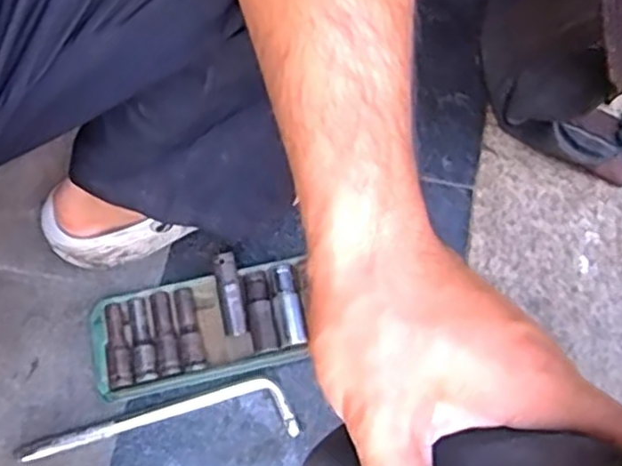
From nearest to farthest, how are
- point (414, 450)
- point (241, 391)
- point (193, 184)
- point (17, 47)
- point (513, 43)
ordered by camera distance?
point (414, 450)
point (17, 47)
point (193, 184)
point (241, 391)
point (513, 43)

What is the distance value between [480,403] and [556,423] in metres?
0.03

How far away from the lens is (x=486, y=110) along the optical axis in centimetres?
77.7

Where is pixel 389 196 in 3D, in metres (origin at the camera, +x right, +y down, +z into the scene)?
(0.028, -0.013, 0.252)

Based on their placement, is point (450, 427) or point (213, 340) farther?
point (213, 340)

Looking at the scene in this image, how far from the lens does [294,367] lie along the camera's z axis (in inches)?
26.60

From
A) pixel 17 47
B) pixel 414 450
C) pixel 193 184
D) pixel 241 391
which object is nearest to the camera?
pixel 414 450

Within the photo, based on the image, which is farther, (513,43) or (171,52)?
(513,43)

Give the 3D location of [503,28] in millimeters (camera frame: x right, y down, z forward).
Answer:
(223, -237, 807)

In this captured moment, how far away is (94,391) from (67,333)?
0.07 meters

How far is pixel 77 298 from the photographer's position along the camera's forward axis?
27.42 inches

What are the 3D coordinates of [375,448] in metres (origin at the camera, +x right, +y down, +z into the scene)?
(0.021, 0.072, 0.234)

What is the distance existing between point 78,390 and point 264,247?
22.5 cm

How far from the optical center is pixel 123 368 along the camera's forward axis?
2.131ft

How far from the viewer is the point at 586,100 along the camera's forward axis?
65.9 cm

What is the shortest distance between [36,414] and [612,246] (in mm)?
598

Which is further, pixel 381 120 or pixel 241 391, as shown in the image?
pixel 241 391

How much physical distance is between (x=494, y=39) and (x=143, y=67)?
511 millimetres

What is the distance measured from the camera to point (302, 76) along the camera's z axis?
257 millimetres

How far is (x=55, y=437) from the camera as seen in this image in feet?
2.09

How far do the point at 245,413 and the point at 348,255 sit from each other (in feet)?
1.46

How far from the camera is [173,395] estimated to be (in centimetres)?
65.3

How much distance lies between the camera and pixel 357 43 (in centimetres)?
25.3
